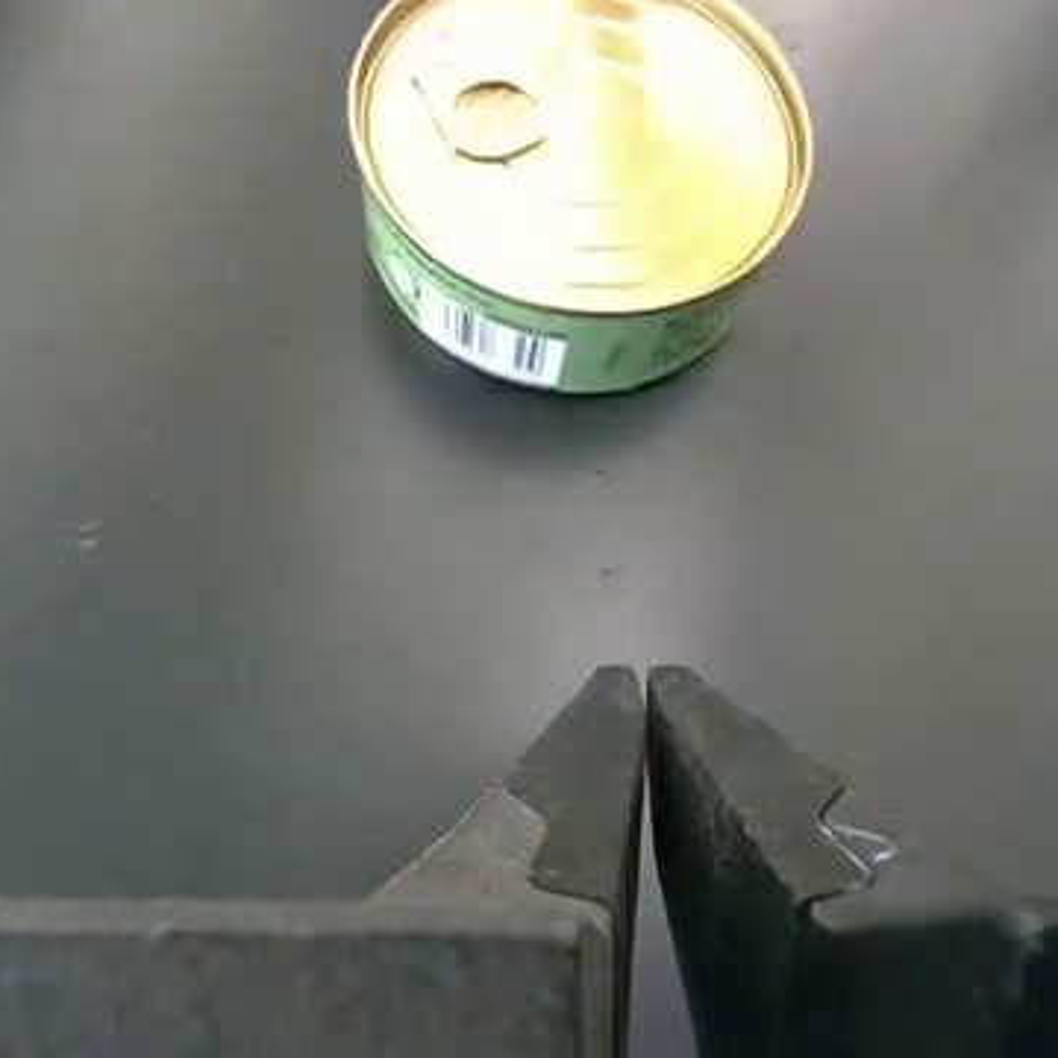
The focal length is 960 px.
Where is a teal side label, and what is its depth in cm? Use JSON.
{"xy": [553, 351], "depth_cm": 17.3}
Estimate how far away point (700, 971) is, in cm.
8.1
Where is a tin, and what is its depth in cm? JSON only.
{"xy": [580, 130], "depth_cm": 17.4}
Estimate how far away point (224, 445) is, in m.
0.18
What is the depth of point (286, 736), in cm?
16.7
